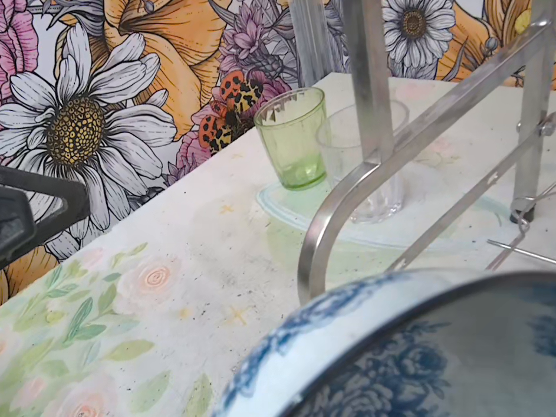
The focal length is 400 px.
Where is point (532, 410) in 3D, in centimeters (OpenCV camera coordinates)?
(7.5, 5.8, 12.9)

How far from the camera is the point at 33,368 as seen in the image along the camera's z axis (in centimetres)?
39.6

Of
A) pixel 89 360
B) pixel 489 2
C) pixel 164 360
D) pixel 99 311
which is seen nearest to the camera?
pixel 164 360

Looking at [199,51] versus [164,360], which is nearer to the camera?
[164,360]

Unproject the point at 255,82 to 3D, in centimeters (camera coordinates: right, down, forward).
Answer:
(-5.1, -20.8, 77.4)

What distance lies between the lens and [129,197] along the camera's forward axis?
0.672m

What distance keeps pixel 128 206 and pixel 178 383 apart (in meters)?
0.413

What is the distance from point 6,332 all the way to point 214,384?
336 millimetres

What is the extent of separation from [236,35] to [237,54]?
27mm

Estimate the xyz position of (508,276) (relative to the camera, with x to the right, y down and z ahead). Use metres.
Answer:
(0.042, 0.013, 0.083)

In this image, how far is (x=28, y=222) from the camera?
4.80 inches

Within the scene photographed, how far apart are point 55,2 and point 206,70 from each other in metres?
0.247

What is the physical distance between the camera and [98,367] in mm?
373

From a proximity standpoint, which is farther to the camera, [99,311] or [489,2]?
[489,2]

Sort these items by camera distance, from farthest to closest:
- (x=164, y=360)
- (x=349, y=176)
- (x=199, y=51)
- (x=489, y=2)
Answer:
(x=199, y=51) → (x=489, y=2) → (x=164, y=360) → (x=349, y=176)

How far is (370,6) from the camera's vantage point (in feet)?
0.666

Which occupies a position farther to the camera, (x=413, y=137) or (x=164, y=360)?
(x=164, y=360)

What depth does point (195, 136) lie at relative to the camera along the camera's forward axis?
28.48 inches

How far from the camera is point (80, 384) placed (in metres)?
0.361

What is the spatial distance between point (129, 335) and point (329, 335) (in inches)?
15.22

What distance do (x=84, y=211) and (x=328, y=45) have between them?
2.231 feet

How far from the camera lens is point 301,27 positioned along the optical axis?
0.790 m

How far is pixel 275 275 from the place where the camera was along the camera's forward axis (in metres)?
0.415
